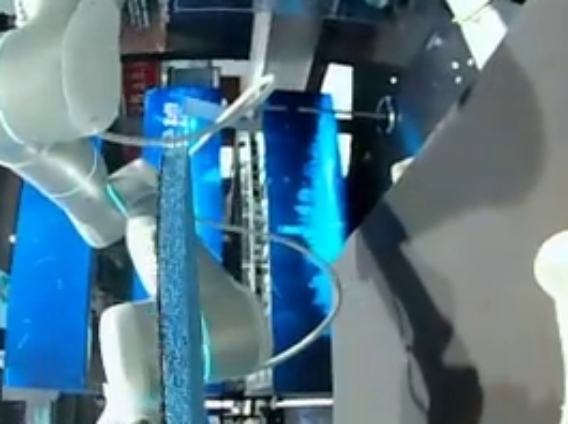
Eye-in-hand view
Question: What's the depth of the insole seen at x=176, y=356 in this frame? No need to be exact.
Answer: about 0.09 m

Question: Checking: how far is the insole seen at x=176, y=356 from the surface at x=284, y=262? No need to be exact.
Answer: about 2.20 m

Question: Tell me the distance from the camera to the surface at x=384, y=262. No need to be exact.
Answer: about 0.71 m

Question: Can you tell me which is farther away, the surface at x=284, y=262 or the surface at x=547, y=24?
Answer: the surface at x=284, y=262

